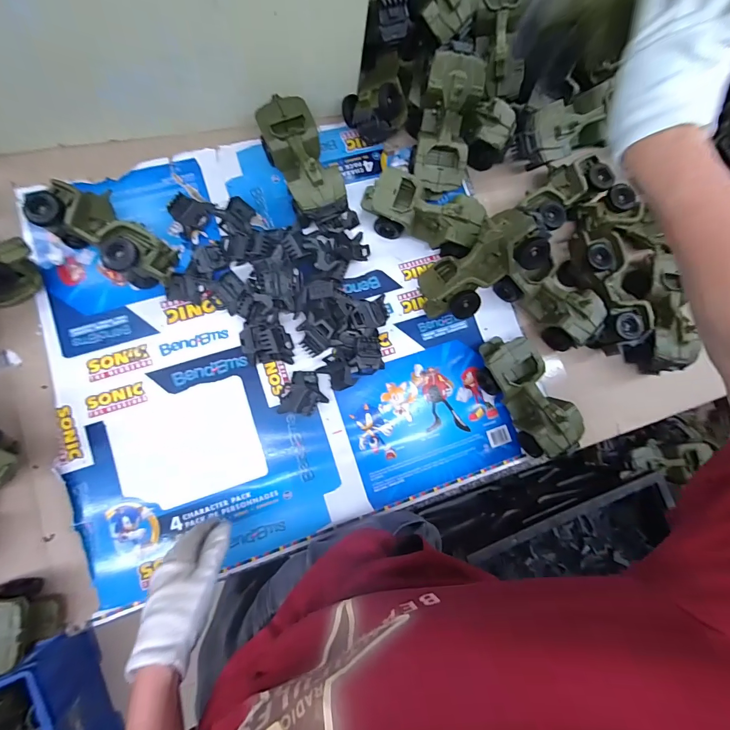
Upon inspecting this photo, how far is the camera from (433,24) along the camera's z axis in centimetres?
51.3

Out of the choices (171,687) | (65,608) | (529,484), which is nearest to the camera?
(171,687)

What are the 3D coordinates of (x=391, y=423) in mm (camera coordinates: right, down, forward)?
(40, 89, 569)

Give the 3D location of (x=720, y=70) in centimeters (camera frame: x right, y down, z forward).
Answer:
(27.0, -22.4, 28.3)

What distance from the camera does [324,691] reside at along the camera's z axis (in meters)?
0.212

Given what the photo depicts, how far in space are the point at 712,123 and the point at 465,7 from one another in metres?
0.399

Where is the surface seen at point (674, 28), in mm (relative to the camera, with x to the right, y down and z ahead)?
(244, -265, 293)

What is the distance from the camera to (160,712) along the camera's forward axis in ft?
1.047

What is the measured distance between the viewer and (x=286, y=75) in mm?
574

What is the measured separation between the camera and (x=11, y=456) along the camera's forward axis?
1.390ft

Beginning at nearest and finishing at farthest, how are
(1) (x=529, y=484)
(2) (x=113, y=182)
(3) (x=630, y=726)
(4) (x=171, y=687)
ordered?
(3) (x=630, y=726) → (4) (x=171, y=687) → (2) (x=113, y=182) → (1) (x=529, y=484)

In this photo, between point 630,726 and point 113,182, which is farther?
point 113,182

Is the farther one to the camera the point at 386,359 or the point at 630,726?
the point at 386,359

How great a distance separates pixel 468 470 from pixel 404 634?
37.6 centimetres

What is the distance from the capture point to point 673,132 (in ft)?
0.943

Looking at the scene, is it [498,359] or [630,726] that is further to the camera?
[498,359]

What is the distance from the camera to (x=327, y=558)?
1.287 ft

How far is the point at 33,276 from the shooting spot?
0.510 m

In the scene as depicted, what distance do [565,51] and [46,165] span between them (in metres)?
0.703

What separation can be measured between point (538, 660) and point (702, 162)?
0.358 metres

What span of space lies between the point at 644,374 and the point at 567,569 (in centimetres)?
41.3

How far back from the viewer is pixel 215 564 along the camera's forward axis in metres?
0.401

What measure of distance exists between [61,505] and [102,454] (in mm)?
77
